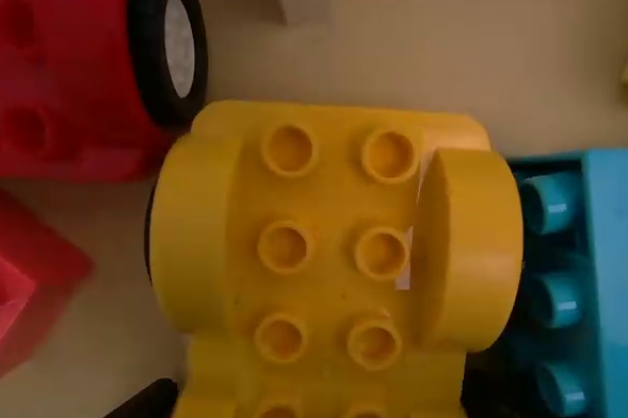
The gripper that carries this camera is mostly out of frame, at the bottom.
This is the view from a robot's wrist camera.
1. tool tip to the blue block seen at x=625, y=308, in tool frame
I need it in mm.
right by 47, then up by 36, then back by 17
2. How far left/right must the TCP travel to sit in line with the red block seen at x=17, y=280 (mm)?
left by 60
